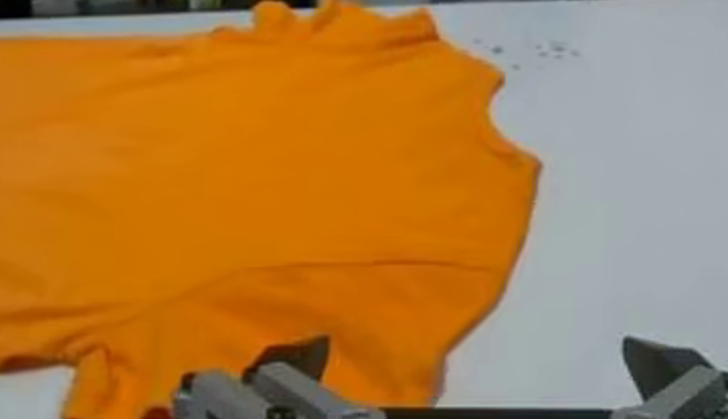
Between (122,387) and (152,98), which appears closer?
(122,387)

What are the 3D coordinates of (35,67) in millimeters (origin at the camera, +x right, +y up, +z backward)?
(-278, 122, -600)

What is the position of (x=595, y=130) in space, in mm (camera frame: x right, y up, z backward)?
(160, 54, -440)

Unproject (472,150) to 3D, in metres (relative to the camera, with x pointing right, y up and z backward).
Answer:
(0.071, 0.038, -0.425)

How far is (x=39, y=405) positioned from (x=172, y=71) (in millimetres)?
346

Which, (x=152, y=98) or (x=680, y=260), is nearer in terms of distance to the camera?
(x=680, y=260)

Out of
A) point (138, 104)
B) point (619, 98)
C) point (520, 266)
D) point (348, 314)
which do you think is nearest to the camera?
point (348, 314)

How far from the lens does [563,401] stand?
256 millimetres

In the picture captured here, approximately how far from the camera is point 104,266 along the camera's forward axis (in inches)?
13.82

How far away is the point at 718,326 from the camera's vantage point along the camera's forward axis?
280 millimetres

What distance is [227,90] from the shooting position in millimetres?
534

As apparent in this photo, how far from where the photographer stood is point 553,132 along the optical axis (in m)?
0.441

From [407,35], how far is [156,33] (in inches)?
9.95

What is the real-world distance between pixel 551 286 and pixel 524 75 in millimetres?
261

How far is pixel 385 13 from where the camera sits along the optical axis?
691 millimetres

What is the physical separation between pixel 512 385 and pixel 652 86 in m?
0.329

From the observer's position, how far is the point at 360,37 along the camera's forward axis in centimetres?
60.4

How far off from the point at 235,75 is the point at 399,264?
290 millimetres

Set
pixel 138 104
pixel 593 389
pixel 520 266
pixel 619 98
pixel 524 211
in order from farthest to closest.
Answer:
pixel 138 104, pixel 619 98, pixel 524 211, pixel 520 266, pixel 593 389

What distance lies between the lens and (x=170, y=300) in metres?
0.318

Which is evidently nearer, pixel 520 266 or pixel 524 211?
pixel 520 266

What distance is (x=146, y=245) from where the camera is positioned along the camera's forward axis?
0.364m

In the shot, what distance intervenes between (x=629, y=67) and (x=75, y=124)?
0.431 m
